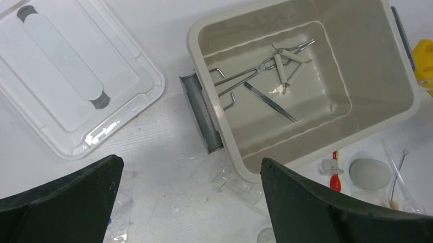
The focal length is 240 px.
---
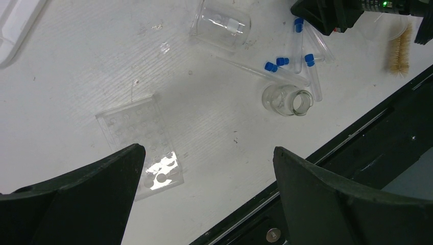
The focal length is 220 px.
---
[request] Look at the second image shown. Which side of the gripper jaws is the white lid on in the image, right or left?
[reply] Left
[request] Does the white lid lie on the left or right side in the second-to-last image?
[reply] Left
